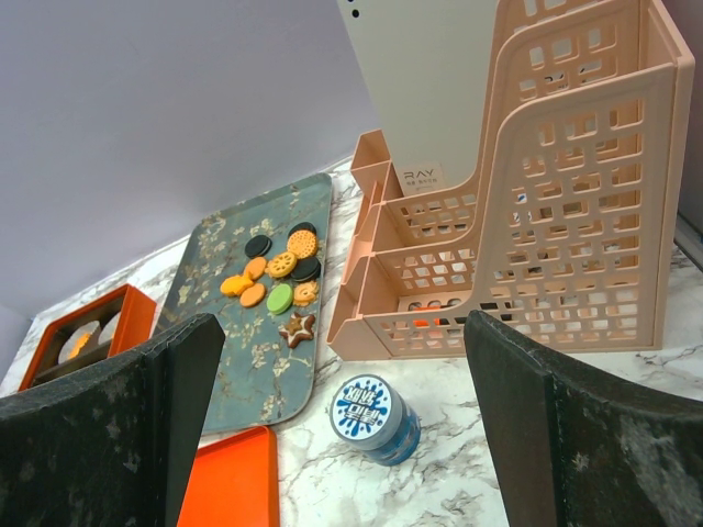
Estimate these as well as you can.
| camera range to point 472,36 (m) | 0.404 |
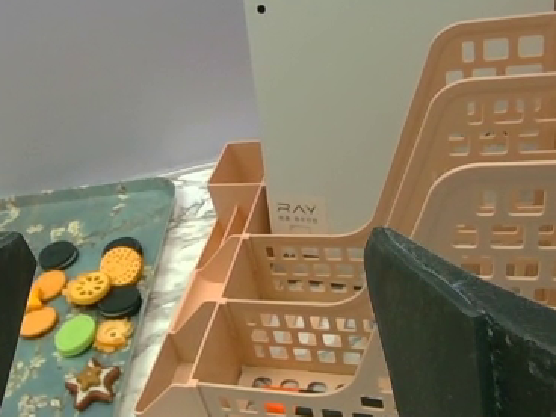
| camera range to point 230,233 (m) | 0.604 |
